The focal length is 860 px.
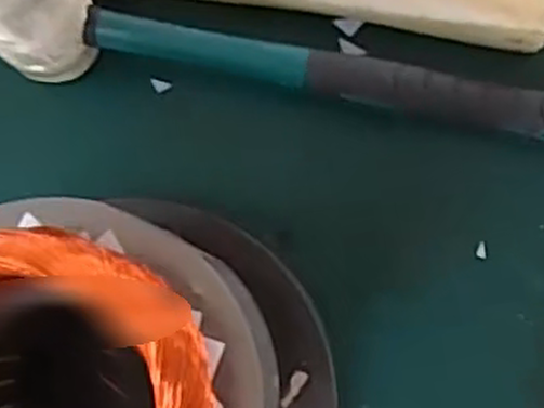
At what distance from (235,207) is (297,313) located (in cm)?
6.3

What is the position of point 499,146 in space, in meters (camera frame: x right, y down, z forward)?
(0.111, -0.028, 0.416)

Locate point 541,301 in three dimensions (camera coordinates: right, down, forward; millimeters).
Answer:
(133, 48, 414)

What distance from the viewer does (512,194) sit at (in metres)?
0.42

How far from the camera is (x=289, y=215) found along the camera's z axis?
16.91 inches

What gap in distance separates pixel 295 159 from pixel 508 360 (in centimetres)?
14.5

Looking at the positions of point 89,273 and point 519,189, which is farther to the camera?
point 519,189

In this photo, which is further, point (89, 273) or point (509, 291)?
point (509, 291)

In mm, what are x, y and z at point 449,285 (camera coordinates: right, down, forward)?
(88, 40, 420)

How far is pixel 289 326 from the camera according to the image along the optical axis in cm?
41.3

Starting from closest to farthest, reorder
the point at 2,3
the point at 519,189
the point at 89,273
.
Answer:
the point at 89,273, the point at 2,3, the point at 519,189

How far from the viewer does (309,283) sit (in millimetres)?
427

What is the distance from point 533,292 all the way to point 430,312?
0.169 ft

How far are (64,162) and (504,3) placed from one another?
9.00 inches

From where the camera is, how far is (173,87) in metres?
0.44

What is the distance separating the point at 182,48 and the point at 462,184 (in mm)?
149

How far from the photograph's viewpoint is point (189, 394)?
0.28 m

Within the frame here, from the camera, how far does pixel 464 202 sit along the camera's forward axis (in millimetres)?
419

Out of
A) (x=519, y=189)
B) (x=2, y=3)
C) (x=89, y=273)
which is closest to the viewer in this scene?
(x=89, y=273)

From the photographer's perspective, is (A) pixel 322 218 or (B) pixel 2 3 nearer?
(B) pixel 2 3

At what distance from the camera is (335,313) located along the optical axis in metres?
0.42

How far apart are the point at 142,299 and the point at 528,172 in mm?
216

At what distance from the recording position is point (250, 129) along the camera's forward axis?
431 millimetres
